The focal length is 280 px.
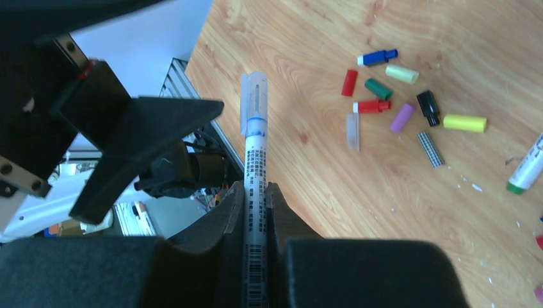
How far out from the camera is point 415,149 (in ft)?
0.908

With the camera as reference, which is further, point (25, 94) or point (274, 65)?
point (274, 65)

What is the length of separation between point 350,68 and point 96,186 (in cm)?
28.4

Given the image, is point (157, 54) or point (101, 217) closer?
point (101, 217)

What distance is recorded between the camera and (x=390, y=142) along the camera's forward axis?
0.294m

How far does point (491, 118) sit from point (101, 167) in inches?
12.25

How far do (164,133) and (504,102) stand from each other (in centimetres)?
27.4

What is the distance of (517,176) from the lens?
0.215 meters

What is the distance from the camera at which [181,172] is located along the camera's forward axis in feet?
1.263

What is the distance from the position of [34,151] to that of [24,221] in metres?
0.267

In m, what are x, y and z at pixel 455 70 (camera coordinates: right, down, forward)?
(0.173, -0.076, 0.252)

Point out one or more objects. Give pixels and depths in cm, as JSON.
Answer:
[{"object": "white-barrelled pen", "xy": [255, 160], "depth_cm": 13.4}, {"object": "green-ended pen", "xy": [526, 170], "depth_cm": 21.1}]

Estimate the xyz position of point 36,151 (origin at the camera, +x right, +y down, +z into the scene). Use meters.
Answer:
(-0.139, 0.000, 0.163)

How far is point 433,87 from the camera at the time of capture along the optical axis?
10.45 inches

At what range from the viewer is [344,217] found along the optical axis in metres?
0.333

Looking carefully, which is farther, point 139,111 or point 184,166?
point 184,166

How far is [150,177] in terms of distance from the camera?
377mm

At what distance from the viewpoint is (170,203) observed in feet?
2.132
